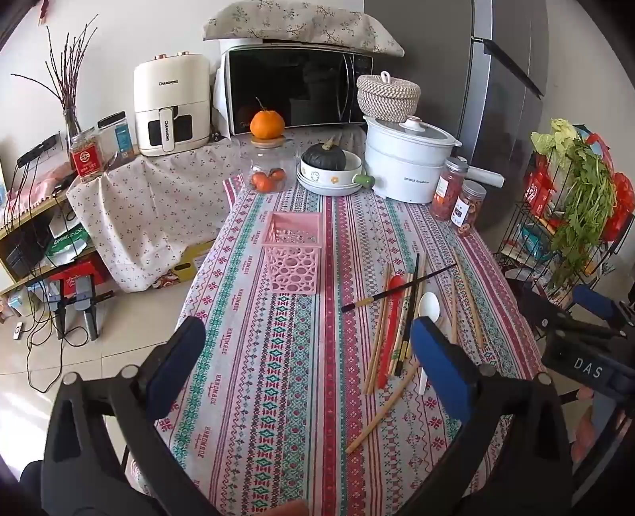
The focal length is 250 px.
What's the straight distance from the patterned tablecloth at (286, 397) over to the surface at (112, 162)? Round it. Answer in a sentence. They're about 28 inches apart.
How far away from the viewer does the white spoon at (429, 307) sit? Round it. Tell me briefly. Looks like 13 inches.
From where the camera is, is the patterned tablecloth at (286, 397) the more distant one compared to the surface at (219, 215)? no
checking depth order, the surface at (333, 334) or the surface at (271, 445) nearer the camera? Answer in a sentence. The surface at (271, 445) is the nearer one.
